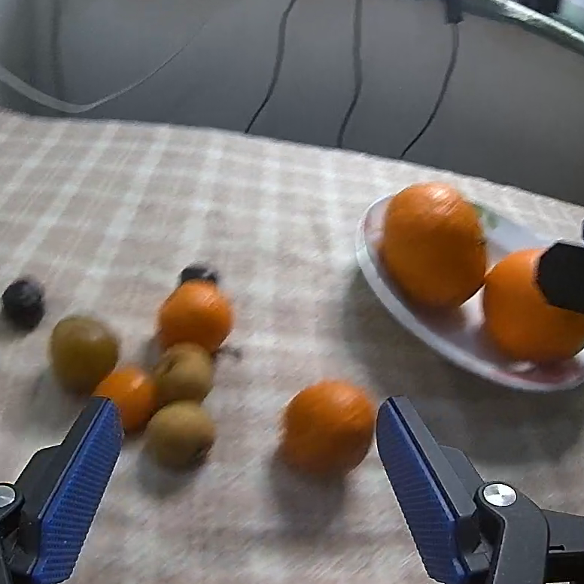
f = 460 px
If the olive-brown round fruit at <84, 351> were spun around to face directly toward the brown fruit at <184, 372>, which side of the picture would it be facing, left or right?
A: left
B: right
B
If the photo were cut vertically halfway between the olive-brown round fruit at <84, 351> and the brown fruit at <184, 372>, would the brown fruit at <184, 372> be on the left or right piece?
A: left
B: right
B
